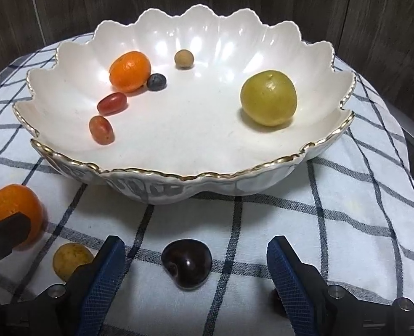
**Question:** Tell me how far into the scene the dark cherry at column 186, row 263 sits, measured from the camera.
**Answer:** 13.0 centimeters from the camera.

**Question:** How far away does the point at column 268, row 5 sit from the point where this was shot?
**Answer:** I'd say 47.0 centimeters.

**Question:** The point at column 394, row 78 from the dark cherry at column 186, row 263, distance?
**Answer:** That's roughly 42.9 centimeters.

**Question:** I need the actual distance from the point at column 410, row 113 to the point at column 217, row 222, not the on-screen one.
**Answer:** About 39.6 centimeters.

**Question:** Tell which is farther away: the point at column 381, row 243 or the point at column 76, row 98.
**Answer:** The point at column 76, row 98.

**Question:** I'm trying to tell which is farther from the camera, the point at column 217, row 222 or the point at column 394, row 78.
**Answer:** The point at column 394, row 78 is farther.

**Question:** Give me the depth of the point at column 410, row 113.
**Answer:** Looks like 33.2 centimeters.

